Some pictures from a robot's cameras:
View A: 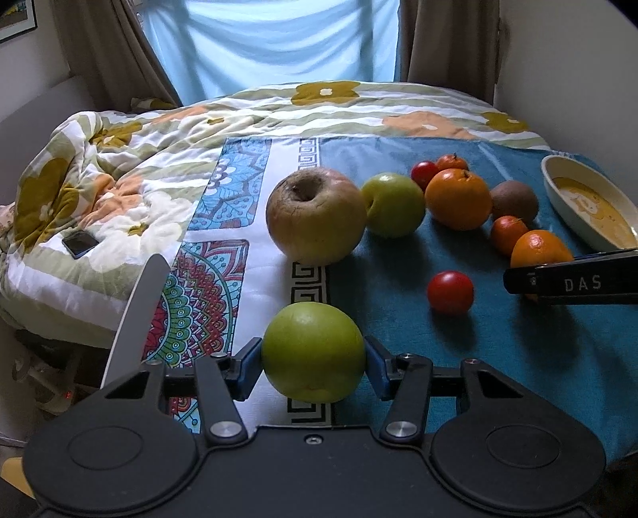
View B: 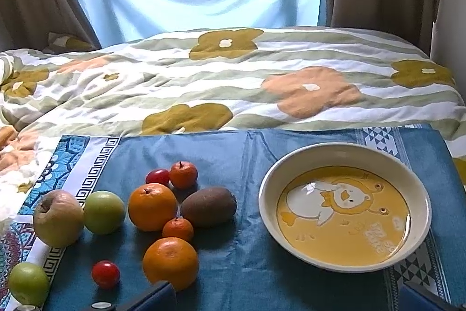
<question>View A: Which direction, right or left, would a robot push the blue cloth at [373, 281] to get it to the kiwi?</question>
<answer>right</answer>
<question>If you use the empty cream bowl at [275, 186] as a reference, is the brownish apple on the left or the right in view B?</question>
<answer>left</answer>
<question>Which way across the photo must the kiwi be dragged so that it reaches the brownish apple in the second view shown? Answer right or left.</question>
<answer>left</answer>
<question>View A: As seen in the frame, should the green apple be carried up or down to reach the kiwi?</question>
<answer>up</answer>
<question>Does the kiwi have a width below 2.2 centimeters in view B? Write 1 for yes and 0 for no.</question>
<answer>0</answer>
